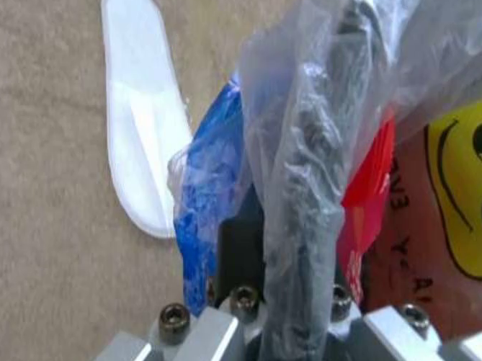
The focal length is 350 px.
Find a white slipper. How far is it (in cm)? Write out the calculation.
Pixel: (147, 117)
Endpoints: (107, 112), (184, 109)
Span in the image = sqrt((184 - 107)^2 + (112 - 109)^2) = 77 px
Real span ≈ 9.5 cm
Distance = focal length * real span / span in the image = 350 * 9.5 / 77 = 43.2 cm
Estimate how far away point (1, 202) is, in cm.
32.5
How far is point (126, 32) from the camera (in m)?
0.449
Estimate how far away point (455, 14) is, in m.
0.121
